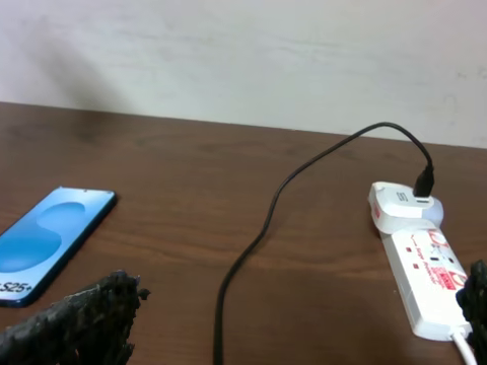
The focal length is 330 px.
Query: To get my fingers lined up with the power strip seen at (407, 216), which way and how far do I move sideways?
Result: 11cm to the right.
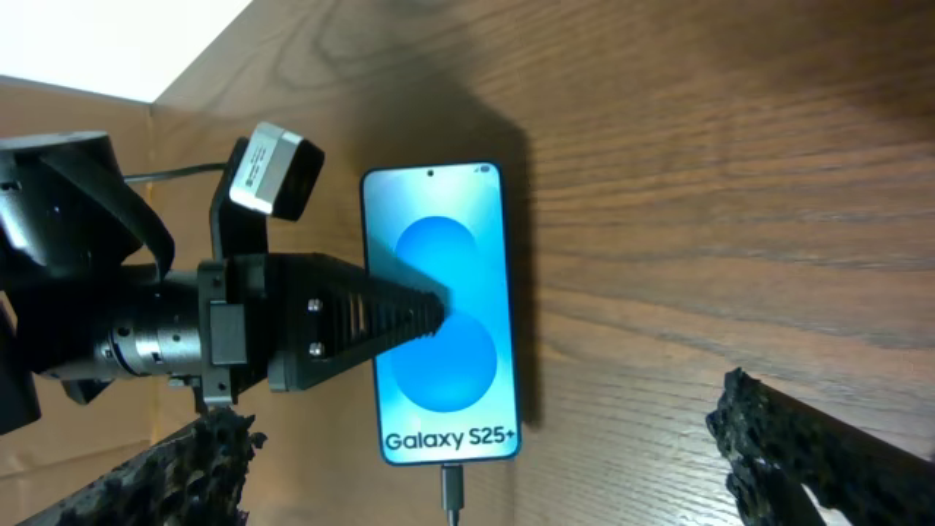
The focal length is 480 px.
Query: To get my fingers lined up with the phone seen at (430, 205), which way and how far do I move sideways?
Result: 2cm to the left.
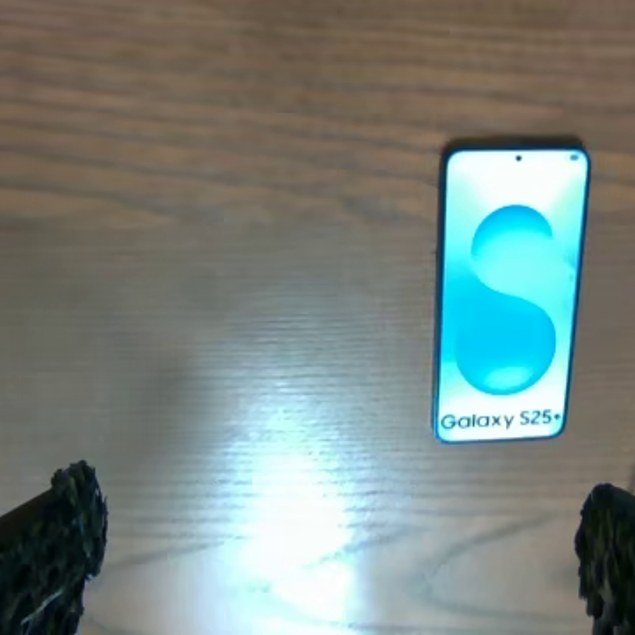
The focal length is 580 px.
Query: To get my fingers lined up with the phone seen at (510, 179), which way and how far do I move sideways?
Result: 8cm to the right.
